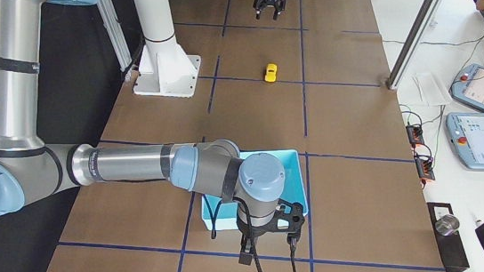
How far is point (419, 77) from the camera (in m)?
1.631
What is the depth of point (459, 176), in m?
1.305
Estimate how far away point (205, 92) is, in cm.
142.6
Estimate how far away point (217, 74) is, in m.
1.498
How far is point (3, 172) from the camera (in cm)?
56.5
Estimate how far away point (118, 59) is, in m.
1.406
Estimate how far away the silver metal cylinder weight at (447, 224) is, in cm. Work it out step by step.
Physical size ≈ 8.2 cm
Opposite edges: (435, 224), (459, 224)
Size in pixels = 459 − 435 = 24 px
Focal length ≈ 330 px
Distance from the camera = focal length × physical size ÷ size in pixels = 330 × 8.2 ÷ 24 = 112.7 cm
